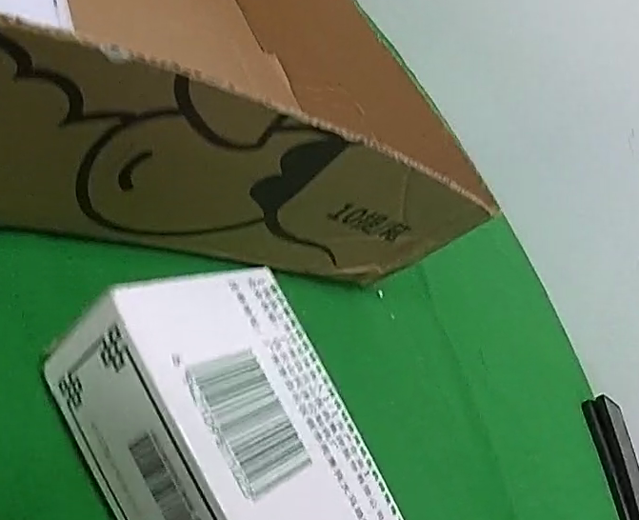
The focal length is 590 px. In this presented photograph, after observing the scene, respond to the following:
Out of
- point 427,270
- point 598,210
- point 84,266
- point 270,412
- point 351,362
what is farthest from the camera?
point 598,210

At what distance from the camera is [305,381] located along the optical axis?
6.30 inches

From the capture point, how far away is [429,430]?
26.8cm

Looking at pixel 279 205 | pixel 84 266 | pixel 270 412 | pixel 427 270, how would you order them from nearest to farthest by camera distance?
1. pixel 270 412
2. pixel 84 266
3. pixel 279 205
4. pixel 427 270

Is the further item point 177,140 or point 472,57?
point 472,57

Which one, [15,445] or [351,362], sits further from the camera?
[351,362]

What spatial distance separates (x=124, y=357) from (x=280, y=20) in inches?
12.05

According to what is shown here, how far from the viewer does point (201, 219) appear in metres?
0.185

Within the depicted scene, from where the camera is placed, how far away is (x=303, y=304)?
0.243 meters

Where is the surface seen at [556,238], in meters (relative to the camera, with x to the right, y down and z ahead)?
(0.283, -0.039, 0.668)

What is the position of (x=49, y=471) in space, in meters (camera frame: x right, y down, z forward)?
(-0.064, 0.048, 0.121)

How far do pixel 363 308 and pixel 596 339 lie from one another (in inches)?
17.79

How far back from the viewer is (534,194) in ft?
2.280

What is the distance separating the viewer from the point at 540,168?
0.694 meters

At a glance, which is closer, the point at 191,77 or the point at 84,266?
the point at 191,77

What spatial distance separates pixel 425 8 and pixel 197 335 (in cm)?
82.6

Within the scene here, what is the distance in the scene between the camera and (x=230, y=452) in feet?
0.411

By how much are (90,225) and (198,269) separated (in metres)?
0.050

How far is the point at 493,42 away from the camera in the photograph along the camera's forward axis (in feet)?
2.477

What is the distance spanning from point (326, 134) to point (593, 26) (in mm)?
678

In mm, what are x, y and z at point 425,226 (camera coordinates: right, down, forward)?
(44, -15, 246)

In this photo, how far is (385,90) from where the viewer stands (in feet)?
1.017

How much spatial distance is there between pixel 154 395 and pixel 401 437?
151 mm
